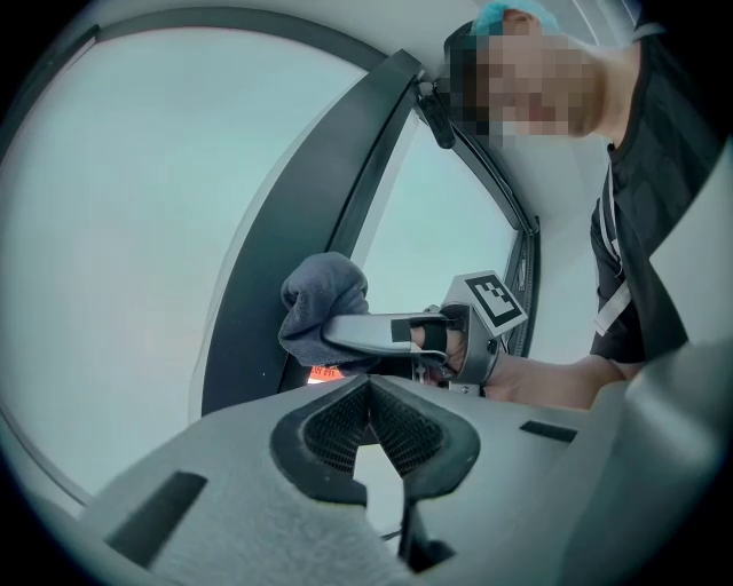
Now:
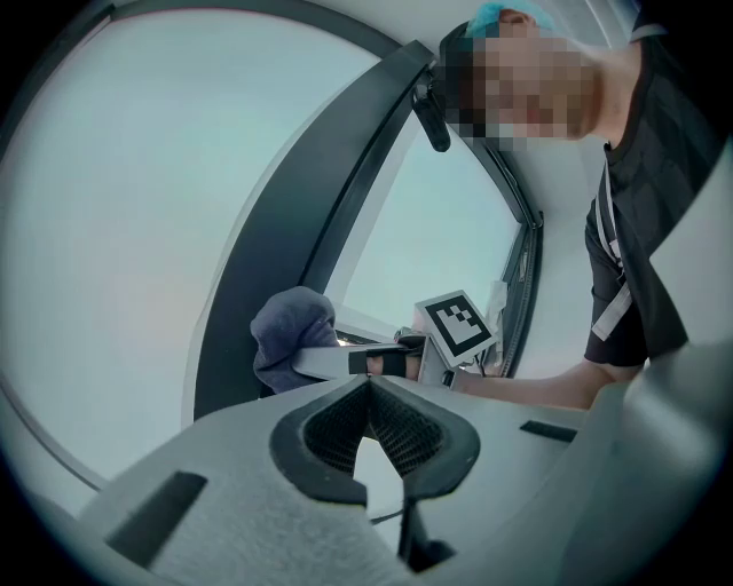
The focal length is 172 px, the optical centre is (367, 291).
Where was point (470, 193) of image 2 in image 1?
[465, 206]
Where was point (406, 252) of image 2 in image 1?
[403, 274]
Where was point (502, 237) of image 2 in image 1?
[498, 247]
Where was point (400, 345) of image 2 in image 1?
moved
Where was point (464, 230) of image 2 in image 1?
[461, 245]
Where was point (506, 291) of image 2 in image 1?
hidden
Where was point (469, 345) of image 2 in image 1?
moved
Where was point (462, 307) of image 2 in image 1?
moved
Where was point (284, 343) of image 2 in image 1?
moved
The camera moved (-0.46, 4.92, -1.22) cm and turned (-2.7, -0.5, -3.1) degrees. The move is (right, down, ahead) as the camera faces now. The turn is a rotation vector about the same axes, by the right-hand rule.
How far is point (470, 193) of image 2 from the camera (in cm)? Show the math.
In image 1: (465, 206)
Lens distortion: too large to triangulate
Depth by eye ~ 53.5 cm
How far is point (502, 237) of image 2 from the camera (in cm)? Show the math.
In image 1: (498, 247)
Lens distortion: too large to triangulate
Depth by eye ~ 68.5 cm
